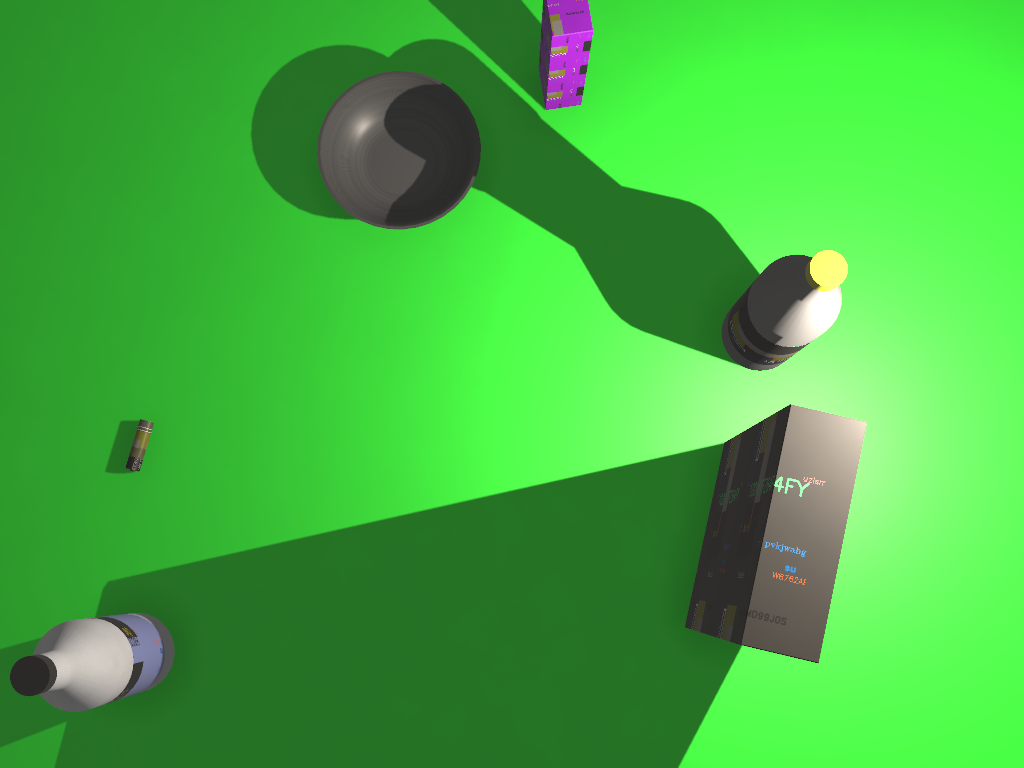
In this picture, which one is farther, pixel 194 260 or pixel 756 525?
pixel 194 260

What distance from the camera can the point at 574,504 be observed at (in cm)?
136.5

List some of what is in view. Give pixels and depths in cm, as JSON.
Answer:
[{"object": "battery", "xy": [139, 445], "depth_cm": 135.6}]

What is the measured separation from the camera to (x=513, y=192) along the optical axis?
1.406m

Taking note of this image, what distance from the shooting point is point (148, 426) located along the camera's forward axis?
1.360 m

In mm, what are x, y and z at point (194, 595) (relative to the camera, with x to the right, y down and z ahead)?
(-310, 207, 1351)

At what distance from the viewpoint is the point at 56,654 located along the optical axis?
1087mm

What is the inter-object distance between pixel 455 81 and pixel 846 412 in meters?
0.520

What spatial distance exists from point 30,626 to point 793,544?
2.476 ft

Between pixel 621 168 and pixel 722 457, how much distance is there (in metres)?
0.311

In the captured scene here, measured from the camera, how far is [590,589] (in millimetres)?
1354

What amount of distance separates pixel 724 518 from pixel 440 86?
0.508 meters

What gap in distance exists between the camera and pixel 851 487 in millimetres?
1046

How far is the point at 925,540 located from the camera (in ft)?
4.467

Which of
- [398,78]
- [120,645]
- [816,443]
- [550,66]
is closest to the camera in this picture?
[816,443]

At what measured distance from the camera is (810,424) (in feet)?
3.453

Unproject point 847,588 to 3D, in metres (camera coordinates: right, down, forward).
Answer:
(0.329, 0.200, 1.355)

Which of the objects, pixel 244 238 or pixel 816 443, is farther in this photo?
pixel 244 238
